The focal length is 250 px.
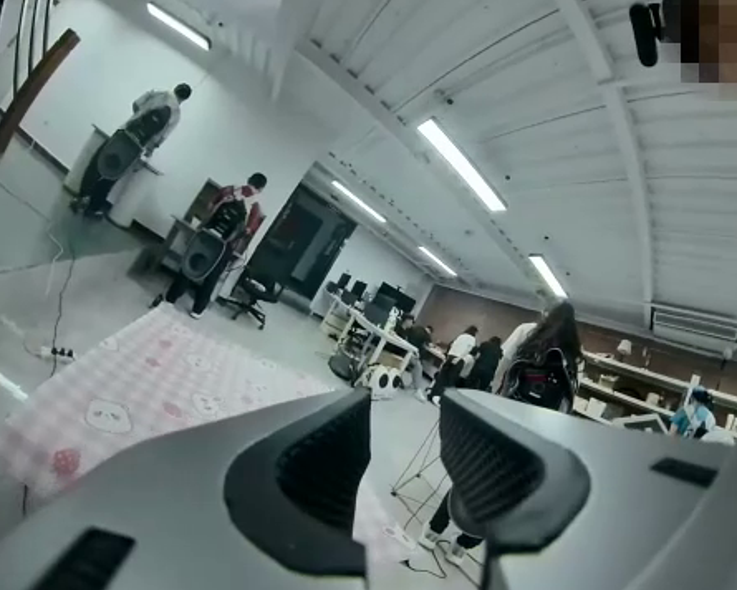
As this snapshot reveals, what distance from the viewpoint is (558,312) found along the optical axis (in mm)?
1097

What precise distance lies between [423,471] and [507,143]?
9.554 feet

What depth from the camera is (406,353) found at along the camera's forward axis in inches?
139.56

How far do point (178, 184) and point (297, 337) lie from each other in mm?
2501

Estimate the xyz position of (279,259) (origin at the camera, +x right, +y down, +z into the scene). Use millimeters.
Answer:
(-1272, -489, 3488)

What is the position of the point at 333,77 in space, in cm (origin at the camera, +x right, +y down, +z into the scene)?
(-40.4, -206.7, 191.3)

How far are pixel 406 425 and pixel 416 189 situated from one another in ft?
10.218

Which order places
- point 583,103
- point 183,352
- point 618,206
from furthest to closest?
point 618,206, point 583,103, point 183,352

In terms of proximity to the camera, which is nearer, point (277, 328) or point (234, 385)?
point (234, 385)

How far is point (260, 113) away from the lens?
8.748ft

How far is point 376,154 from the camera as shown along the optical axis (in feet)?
10.301

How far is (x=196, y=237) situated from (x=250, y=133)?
5.537 feet

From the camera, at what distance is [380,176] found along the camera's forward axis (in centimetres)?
367.8

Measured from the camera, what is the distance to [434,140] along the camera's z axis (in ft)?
5.885

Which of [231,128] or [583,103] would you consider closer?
[583,103]

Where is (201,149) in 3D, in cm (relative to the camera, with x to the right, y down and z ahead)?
(-206.5, -166.9, 249.8)

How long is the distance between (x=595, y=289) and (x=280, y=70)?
516.8 cm

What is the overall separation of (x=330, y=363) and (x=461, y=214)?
276.4 centimetres

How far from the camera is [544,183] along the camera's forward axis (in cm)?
195.2

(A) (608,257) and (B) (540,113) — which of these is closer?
(B) (540,113)

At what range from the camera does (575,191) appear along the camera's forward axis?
5.850 feet

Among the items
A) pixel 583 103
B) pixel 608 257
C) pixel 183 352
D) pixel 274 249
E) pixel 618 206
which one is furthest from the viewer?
pixel 274 249

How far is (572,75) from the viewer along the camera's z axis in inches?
36.63
